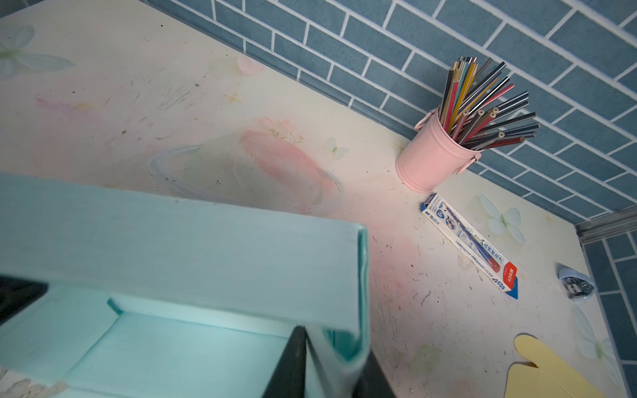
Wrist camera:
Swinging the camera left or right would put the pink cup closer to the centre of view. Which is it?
Right.
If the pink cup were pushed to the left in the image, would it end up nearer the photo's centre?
Yes.
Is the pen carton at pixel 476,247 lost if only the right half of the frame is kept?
No.
